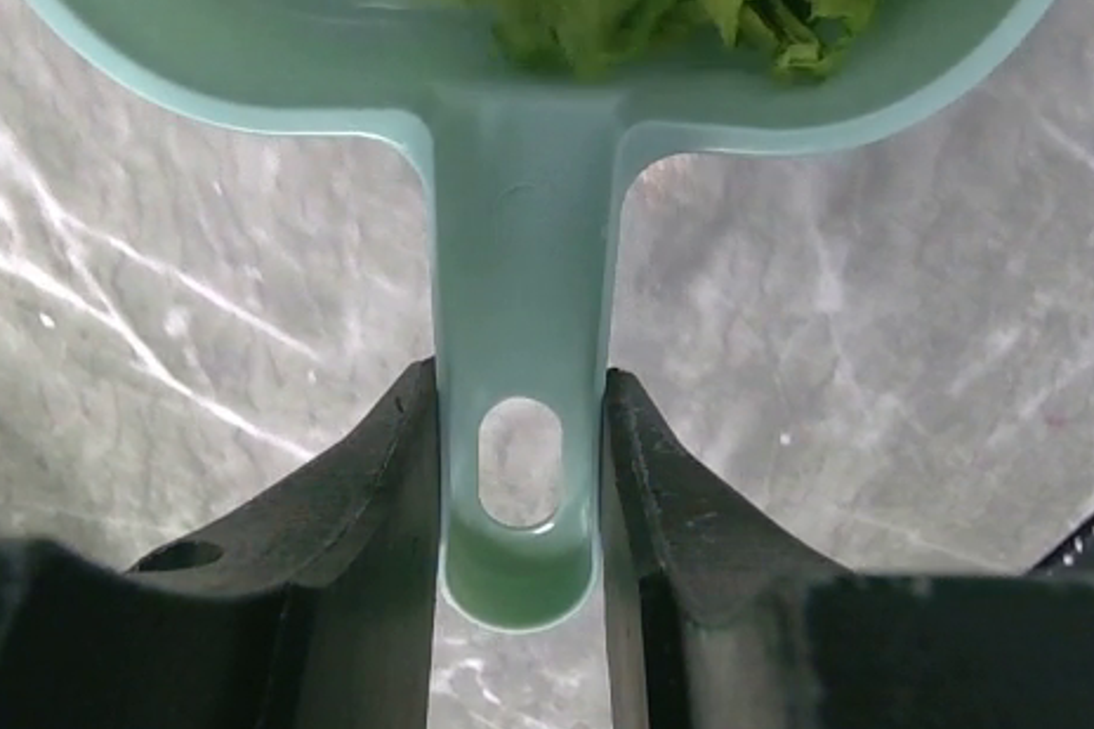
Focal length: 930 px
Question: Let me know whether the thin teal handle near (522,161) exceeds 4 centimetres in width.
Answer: No

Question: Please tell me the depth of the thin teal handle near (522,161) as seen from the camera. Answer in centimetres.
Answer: About 12.7 centimetres

